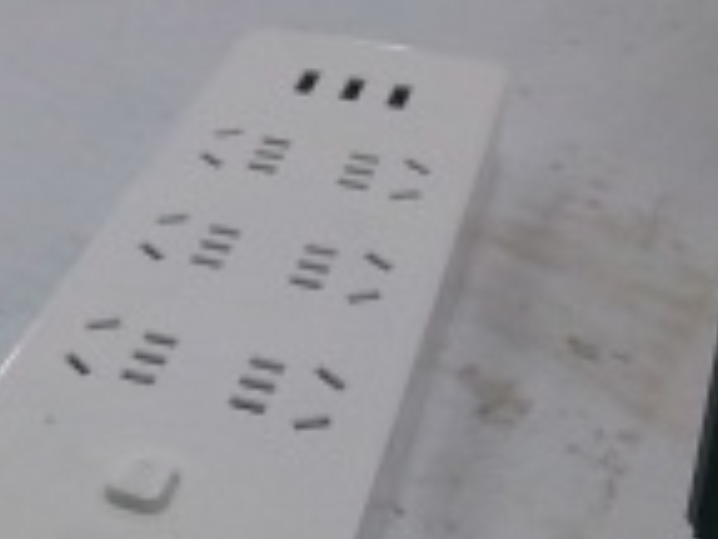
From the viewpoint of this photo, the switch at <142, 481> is 20.5 cm away.
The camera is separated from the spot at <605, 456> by 26.2 cm.
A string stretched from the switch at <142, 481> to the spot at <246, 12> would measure 26.9 cm.
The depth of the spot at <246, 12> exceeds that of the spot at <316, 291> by 17.6 cm.
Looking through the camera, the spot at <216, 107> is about 31.8 cm away.
